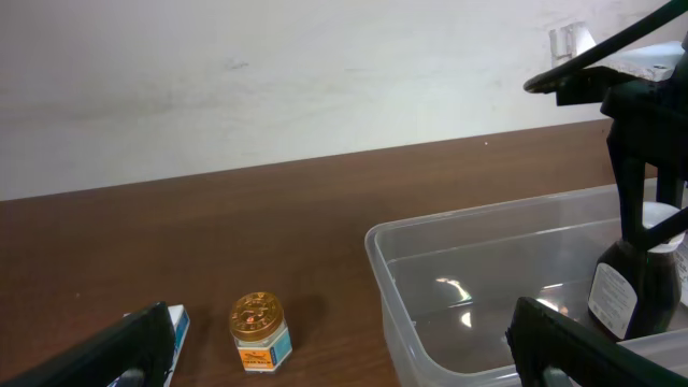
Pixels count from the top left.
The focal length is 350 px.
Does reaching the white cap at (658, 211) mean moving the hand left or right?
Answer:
The answer is right.
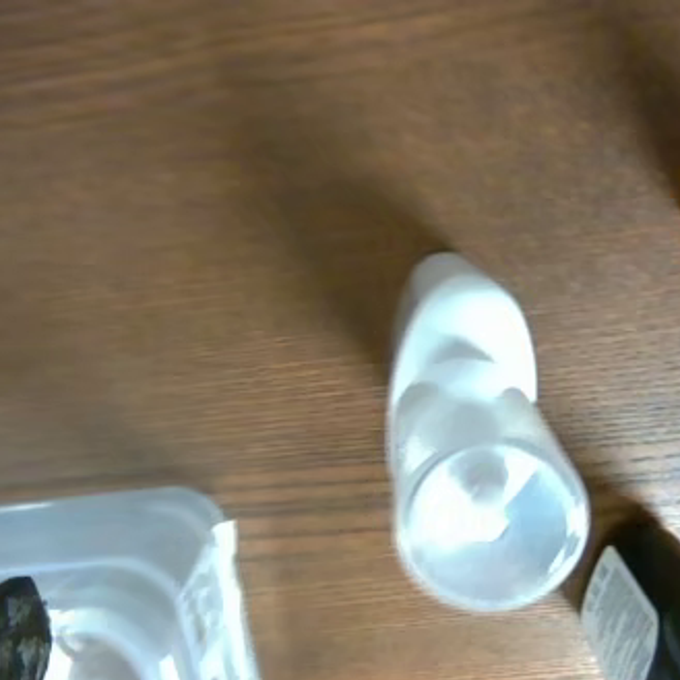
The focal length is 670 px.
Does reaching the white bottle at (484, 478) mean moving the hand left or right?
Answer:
The answer is right.
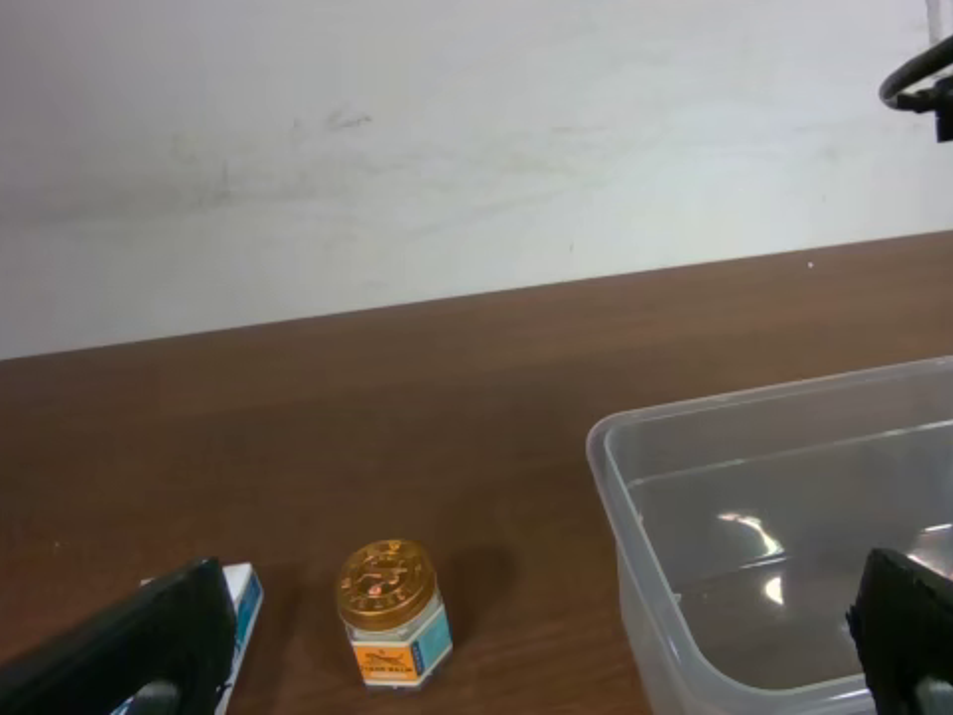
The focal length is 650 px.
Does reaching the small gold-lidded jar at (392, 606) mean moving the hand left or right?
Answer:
The answer is left.
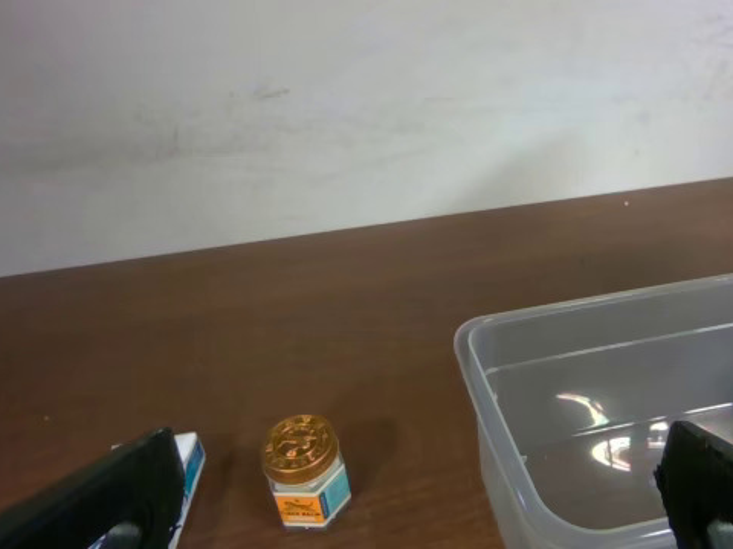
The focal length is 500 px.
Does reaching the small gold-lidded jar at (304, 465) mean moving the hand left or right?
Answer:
The answer is left.
